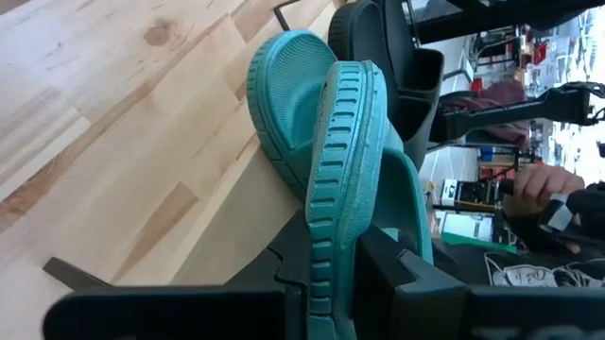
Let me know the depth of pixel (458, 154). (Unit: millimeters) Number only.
4433

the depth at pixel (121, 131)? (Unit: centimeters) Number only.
28.2

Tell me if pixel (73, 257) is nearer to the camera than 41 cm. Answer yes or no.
yes

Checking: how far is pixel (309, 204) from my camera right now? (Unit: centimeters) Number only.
8.9

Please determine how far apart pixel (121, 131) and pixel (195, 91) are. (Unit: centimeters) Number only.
9.4

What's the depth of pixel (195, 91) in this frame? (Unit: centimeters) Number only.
34.4

